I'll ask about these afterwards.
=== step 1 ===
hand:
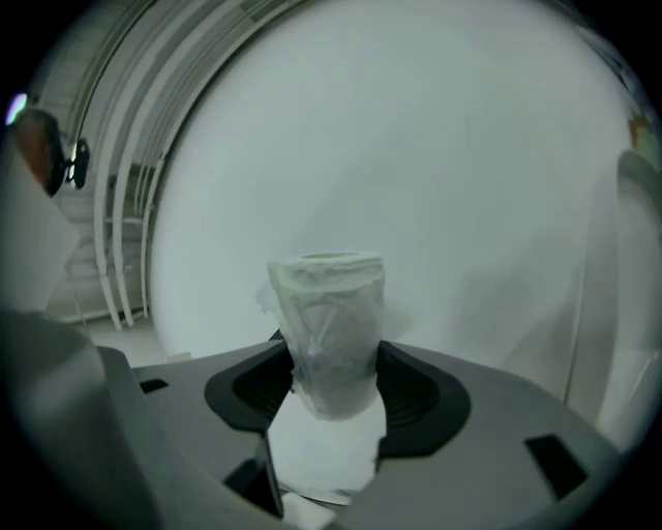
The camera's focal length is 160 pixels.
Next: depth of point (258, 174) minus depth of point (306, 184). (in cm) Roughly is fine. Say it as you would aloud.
Five centimetres.

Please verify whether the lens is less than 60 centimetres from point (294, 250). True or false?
True.

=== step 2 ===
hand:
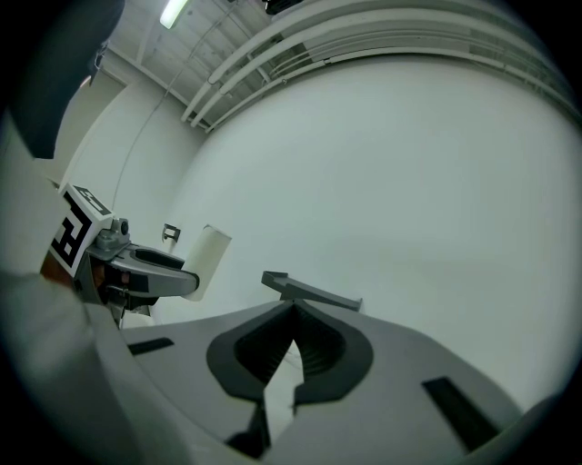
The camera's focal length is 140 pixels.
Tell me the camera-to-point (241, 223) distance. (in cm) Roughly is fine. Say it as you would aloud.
Forty-seven centimetres.

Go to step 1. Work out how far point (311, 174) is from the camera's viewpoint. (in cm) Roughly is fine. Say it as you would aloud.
Twenty-seven centimetres.

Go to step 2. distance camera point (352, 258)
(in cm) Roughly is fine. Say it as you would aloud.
Twenty-six centimetres.

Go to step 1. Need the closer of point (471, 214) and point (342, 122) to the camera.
Point (471, 214).

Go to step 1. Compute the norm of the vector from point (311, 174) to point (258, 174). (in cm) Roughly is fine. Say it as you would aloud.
Fifteen centimetres.

